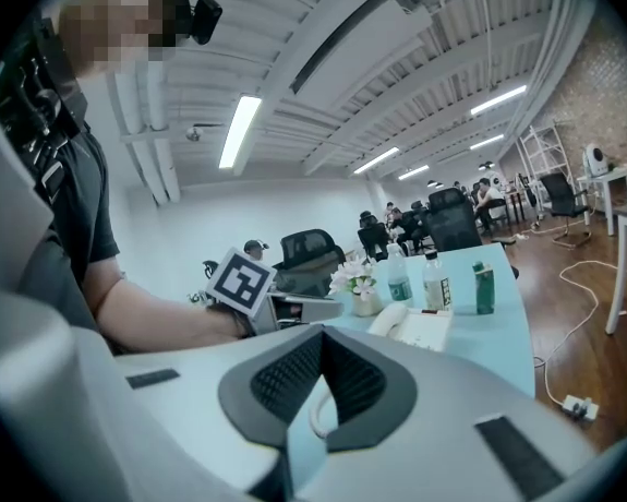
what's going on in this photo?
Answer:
A wide-angle view over a gripper shows a light blue table with bottles and flowers in an open office, with a person standing at the left and others seated in the background.
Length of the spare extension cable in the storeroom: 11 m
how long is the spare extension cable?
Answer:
The spare extension cable is 11 m long.
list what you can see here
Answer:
Table, bottles, flowers, office chairs, people, ceiling lights, power strip, gripper
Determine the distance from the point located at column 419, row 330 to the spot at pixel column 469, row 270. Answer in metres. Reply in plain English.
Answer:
That's roughly 0.46 m.
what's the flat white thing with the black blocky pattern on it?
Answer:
It's a square fiducial marker.
